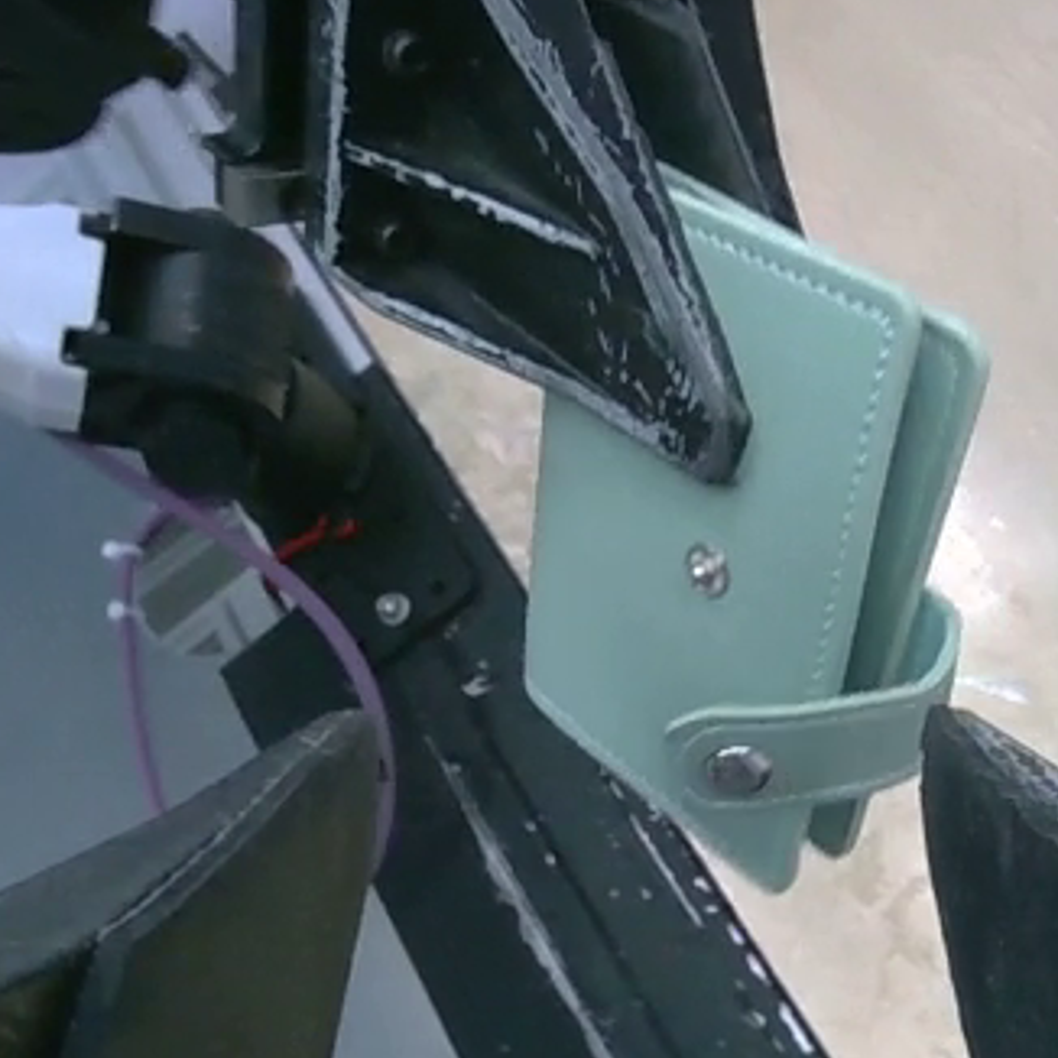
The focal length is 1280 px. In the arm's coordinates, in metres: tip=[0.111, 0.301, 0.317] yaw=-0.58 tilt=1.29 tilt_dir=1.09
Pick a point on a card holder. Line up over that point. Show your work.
Card holder: at (741, 644)
Going straight down, the gripper lands at: (780, 838)
Error right in the picture: about 0.000 m
Error up in the picture: about 0.025 m
Picture right, in the arm's axes = (cos(yaw), sin(yaw)) = (cos(-0.58), sin(-0.58)) = (0.836, -0.548)
Picture up, in the arm's axes = (-sin(yaw), cos(yaw)) = (0.548, 0.836)
Move = error right * picture right + error up * picture up = 0.000 * (0.836, -0.548) + 0.025 * (0.548, 0.836) = (0.014, 0.021) m
Goal = tip + move = (0.111, 0.301) + (0.014, 0.021) = (0.125, 0.322) m
Distance to move = sqrt(0.014^2 + 0.021^2) = 0.025 m
Lined up to begin with (within 0.02 m)? 0.025 >= 0.02, so no
